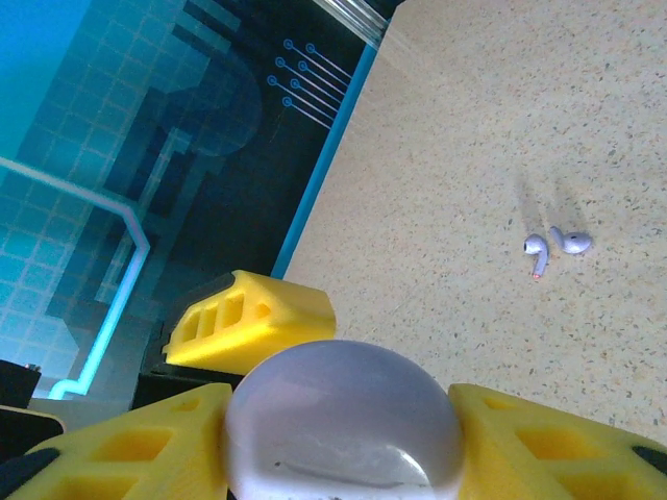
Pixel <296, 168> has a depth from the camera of 76.0 cm.
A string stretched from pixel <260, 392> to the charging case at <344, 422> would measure 1.6 cm.
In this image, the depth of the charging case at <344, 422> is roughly 6.9 cm.
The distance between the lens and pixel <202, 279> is 69.8 cm.
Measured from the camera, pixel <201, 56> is 66.1 cm away.
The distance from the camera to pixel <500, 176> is 36.8 cm.
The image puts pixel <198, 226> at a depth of 68.6 cm.
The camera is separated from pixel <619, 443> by 6.3 cm.
